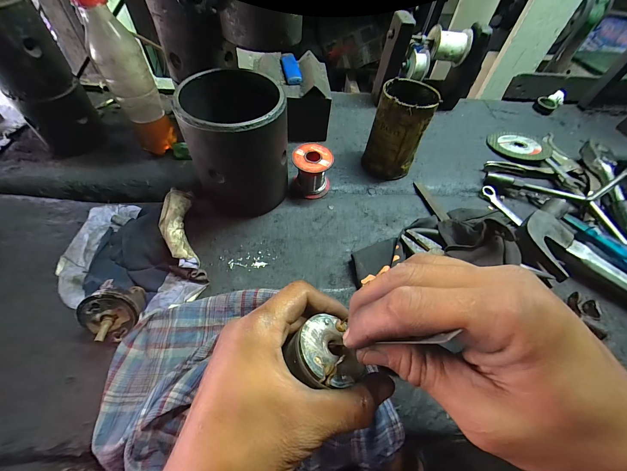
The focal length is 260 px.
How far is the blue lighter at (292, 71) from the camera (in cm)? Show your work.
Opposite edges: (286, 53), (295, 85)
Physical size: about 5.2 cm
Apparent size = sqrt((295 - 286)^2 + (85 - 53)^2) = 33 px
Depth = focal length * physical size / apparent size = 260 * 5.2 / 33 = 41.0 cm
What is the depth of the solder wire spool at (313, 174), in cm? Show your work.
Opposite edges: (312, 142), (312, 199)
Physical size: about 7.7 cm
Apparent size = 199 - 142 = 57 px
Depth = focal length * physical size / apparent size = 260 * 7.7 / 57 = 35.1 cm
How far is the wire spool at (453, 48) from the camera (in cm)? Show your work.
Opposite edges: (427, 38), (473, 38)
Physical size: about 7.8 cm
Apparent size = 473 - 427 = 46 px
Depth = focal length * physical size / apparent size = 260 * 7.8 / 46 = 44.1 cm
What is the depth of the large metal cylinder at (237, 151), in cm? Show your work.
Opposite edges: (234, 68), (234, 214)
Physical size: about 17.5 cm
Apparent size = 214 - 68 = 146 px
Depth = focal length * physical size / apparent size = 260 * 17.5 / 146 = 31.2 cm
